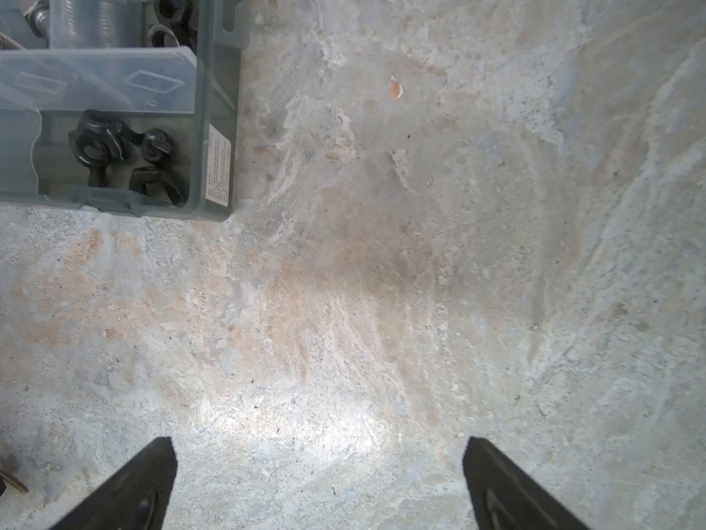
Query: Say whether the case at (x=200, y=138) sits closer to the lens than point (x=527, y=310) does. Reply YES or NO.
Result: YES
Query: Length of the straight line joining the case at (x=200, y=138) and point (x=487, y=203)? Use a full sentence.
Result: The vector from the case at (x=200, y=138) to point (x=487, y=203) has a length of 156 millimeters.
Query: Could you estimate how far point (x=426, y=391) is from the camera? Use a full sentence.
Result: Seen from the camera, point (x=426, y=391) lies at a depth of 180 millimeters.
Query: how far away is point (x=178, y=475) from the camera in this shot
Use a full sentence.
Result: In this image, the depth of point (x=178, y=475) is roughly 186 millimeters.
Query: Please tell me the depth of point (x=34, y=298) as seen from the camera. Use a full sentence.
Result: Point (x=34, y=298) sits 194 millimeters from the camera.
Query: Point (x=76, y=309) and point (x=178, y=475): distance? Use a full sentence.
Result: The estimated distance from point (x=178, y=475) to point (x=76, y=309) is 134 millimeters.
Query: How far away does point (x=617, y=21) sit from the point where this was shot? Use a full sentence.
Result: The photo places point (x=617, y=21) at a depth of 177 millimeters.
